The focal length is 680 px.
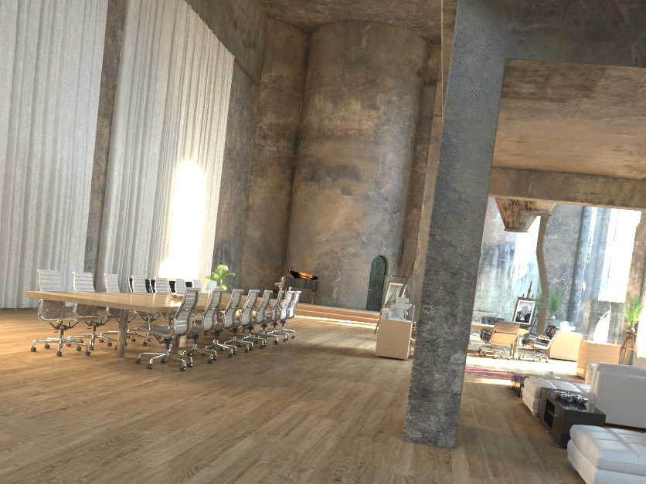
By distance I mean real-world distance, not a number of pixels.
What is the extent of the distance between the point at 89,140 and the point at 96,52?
1912mm

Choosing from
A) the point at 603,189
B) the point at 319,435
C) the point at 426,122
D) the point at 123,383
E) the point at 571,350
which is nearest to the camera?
the point at 319,435

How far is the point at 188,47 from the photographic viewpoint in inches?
813

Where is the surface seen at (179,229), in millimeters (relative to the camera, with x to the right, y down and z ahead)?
(-4391, -353, 21124)

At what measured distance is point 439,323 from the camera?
5.69m

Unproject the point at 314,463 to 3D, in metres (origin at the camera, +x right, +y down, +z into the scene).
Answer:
(-0.06, 1.55, 4.62)

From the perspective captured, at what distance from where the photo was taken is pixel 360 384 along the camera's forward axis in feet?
28.5

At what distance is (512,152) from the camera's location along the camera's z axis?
11877mm

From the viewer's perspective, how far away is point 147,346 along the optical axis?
33.5ft

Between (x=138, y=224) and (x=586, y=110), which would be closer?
(x=586, y=110)

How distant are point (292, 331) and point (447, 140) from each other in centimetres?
945

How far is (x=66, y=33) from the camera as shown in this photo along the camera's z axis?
14.5 meters

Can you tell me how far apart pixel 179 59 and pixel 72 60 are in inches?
223

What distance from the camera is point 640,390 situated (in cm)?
752

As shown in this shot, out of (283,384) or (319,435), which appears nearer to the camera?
(319,435)

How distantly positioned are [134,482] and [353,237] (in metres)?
23.7

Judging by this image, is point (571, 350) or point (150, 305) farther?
point (571, 350)

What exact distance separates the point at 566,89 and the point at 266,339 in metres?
8.60

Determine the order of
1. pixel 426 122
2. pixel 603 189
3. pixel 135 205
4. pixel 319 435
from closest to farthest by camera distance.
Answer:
pixel 319 435 → pixel 603 189 → pixel 135 205 → pixel 426 122

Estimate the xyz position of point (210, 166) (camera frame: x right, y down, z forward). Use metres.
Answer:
(-3.76, -2.49, 23.33)

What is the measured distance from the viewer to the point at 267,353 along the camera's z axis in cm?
1111

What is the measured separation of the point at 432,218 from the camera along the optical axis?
5.78 meters

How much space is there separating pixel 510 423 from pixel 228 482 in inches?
161
